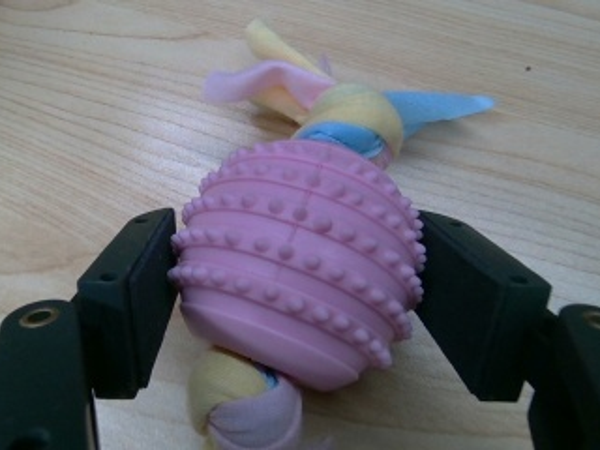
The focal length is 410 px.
### For a 1.1 inches opening, is the pink studded rubber ball narrow enough?
no

